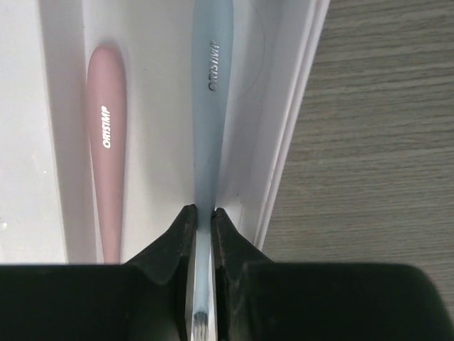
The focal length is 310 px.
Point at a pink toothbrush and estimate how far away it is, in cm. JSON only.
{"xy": [107, 142], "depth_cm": 13.9}
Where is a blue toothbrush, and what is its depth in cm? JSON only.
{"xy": [209, 106], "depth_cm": 13.0}
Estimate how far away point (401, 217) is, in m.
0.160
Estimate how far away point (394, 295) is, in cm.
3.2
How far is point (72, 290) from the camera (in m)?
0.032
